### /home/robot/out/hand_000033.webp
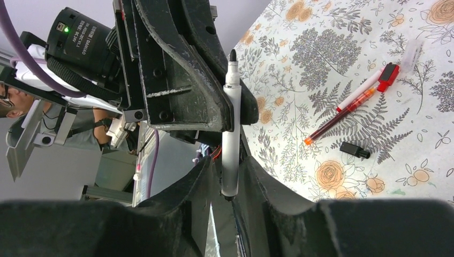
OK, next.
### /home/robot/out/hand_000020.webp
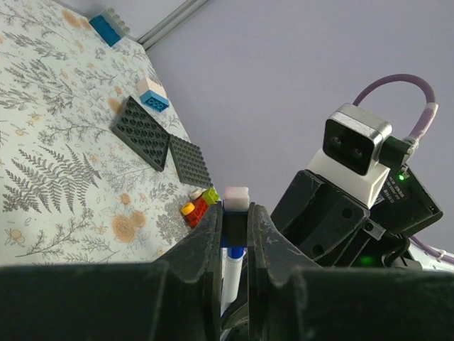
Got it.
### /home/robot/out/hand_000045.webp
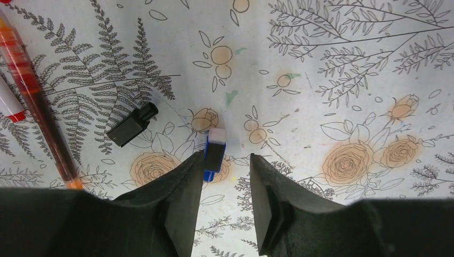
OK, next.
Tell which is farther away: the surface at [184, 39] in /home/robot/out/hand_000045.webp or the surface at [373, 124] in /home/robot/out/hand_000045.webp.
the surface at [373, 124] in /home/robot/out/hand_000045.webp
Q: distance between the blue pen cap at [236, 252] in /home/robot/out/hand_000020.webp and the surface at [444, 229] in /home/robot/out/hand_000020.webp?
74.0cm
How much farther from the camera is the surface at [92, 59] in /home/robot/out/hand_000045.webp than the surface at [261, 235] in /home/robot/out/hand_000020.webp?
3.5cm
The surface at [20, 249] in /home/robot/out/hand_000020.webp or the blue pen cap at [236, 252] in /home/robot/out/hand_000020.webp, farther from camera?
the surface at [20, 249] in /home/robot/out/hand_000020.webp
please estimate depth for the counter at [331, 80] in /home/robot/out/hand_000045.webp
14.9cm
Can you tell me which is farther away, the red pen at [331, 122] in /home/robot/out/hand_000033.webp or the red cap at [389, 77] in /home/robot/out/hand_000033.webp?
the red pen
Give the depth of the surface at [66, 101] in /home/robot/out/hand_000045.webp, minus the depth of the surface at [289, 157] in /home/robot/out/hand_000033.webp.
-22.9cm
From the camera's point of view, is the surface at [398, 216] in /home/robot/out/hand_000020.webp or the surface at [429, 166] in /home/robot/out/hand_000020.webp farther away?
the surface at [429, 166] in /home/robot/out/hand_000020.webp
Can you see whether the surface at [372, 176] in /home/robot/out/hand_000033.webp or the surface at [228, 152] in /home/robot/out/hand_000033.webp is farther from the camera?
the surface at [372, 176] in /home/robot/out/hand_000033.webp
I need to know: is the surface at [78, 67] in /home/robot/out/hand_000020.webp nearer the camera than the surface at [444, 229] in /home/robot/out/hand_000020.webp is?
yes
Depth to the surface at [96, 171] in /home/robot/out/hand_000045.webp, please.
16.8cm
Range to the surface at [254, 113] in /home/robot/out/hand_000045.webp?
15.6cm
